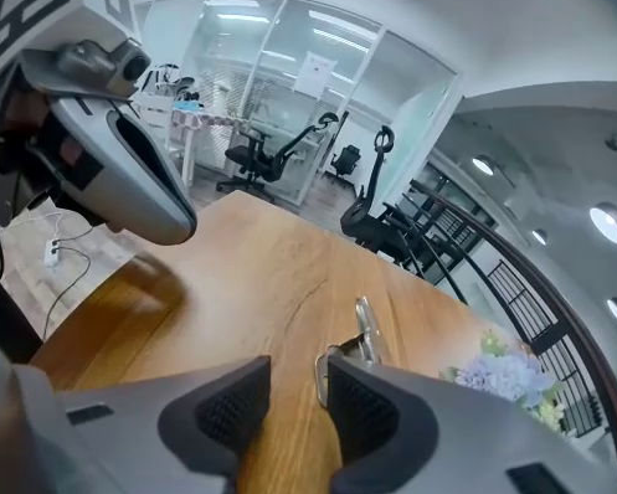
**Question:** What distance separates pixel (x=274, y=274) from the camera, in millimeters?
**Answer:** 176 mm.

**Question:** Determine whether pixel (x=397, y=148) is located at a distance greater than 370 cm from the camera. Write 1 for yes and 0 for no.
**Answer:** 0

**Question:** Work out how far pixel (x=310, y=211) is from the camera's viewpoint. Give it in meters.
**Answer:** 2.628 m.

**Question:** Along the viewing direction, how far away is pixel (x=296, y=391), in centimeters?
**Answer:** 10.2 cm.

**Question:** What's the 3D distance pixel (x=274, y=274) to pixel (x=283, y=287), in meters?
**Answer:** 0.016 m.

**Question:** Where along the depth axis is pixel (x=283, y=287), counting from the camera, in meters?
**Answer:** 0.169 m.

